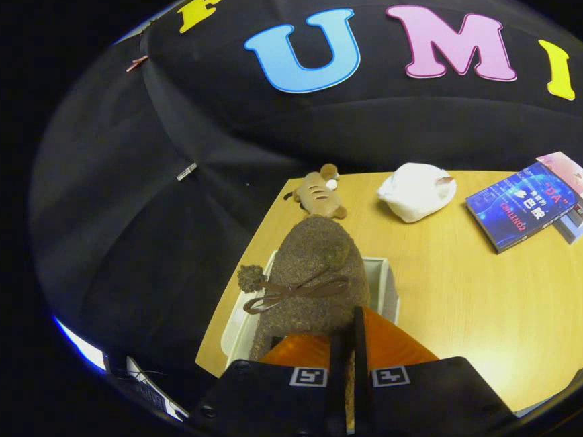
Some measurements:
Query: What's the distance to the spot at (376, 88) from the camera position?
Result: 0.491 metres.
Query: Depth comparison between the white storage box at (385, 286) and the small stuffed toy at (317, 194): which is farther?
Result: The small stuffed toy.
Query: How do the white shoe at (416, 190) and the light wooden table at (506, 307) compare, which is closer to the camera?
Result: The light wooden table.
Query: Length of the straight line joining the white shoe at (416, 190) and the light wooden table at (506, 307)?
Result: 0.342 metres.
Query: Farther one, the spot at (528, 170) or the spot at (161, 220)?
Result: The spot at (161, 220).
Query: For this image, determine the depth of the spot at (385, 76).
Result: 0.451 metres.
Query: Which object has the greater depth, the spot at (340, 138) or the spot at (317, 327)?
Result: The spot at (340, 138).
